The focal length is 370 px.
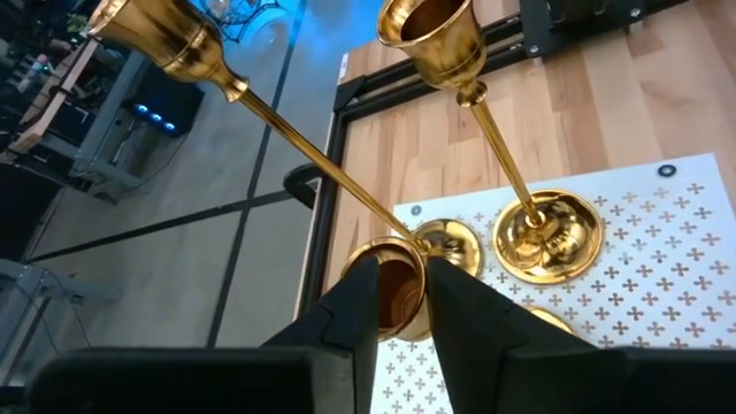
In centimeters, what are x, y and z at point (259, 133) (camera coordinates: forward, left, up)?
(257.3, 77.0, 53.3)

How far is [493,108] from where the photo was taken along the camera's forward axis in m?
0.514

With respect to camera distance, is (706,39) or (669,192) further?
(706,39)

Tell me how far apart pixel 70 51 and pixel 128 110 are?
549 mm

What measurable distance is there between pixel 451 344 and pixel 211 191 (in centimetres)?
274.1

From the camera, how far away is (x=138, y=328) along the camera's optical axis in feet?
7.594

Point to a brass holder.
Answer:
(395, 296)

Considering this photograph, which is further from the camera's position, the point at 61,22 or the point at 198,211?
the point at 61,22

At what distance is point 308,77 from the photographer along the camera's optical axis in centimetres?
254.9

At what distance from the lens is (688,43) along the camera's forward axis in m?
0.408

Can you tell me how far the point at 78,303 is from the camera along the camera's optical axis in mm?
2887

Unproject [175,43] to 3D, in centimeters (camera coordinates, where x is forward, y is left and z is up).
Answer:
(12.4, 6.6, 5.6)

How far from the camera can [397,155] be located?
569 mm

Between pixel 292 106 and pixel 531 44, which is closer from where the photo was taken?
pixel 531 44

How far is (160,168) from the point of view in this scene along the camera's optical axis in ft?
10.559

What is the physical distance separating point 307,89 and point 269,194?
0.805 metres

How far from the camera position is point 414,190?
52.1 centimetres

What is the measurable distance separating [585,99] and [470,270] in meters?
0.316
